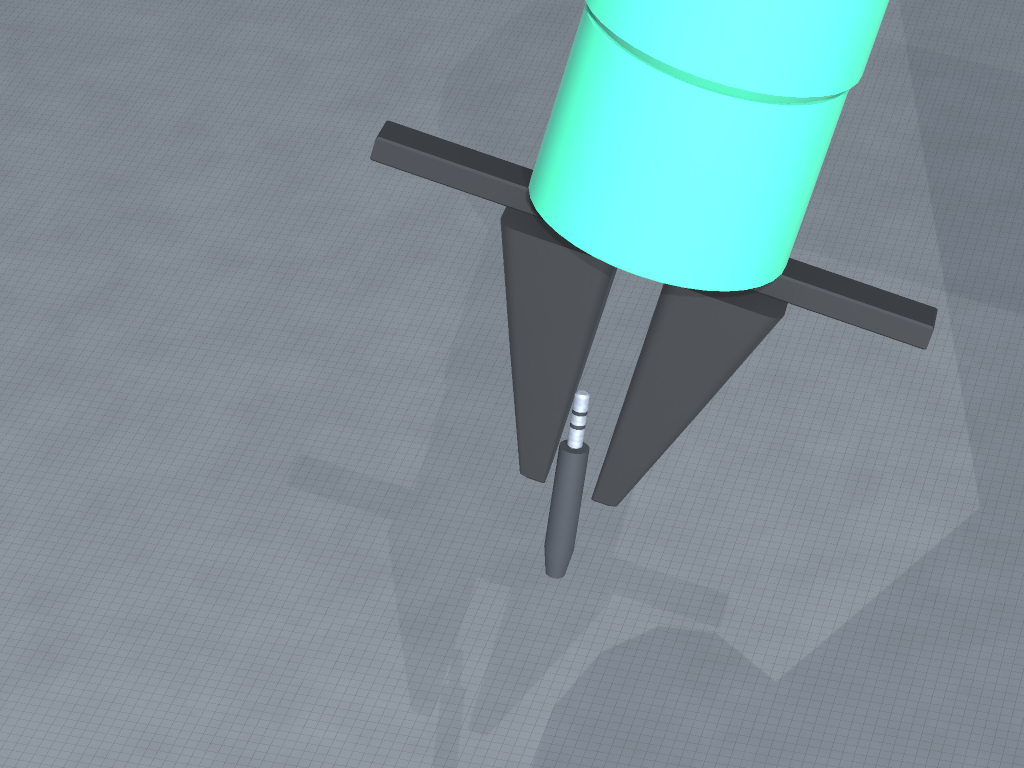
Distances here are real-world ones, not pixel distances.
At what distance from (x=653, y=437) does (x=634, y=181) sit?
7.3 cm

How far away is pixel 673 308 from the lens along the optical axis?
2.540 ft

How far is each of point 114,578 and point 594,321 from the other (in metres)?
2.04

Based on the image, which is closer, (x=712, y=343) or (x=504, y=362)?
(x=712, y=343)

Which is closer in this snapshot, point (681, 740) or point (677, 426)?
point (677, 426)

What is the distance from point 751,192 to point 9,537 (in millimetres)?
2140

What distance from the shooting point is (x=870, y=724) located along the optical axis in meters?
2.62

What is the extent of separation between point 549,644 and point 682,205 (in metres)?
1.98

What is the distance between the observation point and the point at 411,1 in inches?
139.99

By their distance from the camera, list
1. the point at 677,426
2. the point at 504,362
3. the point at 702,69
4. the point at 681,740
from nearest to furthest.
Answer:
the point at 702,69 → the point at 677,426 → the point at 681,740 → the point at 504,362

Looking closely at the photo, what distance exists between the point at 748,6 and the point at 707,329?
8.4cm

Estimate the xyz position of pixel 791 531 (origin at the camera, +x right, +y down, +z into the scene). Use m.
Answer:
(0.224, 0.118, 2.820)

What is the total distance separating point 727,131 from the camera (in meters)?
0.74

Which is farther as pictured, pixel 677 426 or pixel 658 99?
pixel 677 426

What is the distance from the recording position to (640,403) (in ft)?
2.59

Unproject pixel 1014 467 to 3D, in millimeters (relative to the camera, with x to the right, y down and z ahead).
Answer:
(411, 68, 2885)

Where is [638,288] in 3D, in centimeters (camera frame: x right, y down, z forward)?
(11.2, -8.4, 311.5)

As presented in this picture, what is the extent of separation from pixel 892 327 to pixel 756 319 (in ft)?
0.10

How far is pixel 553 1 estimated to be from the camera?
3.55m

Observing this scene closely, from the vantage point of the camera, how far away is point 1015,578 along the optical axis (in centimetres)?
276.5

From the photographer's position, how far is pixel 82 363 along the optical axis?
303.5cm

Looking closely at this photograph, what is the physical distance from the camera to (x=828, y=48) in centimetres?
73.4

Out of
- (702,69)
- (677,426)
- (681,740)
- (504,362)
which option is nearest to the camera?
(702,69)
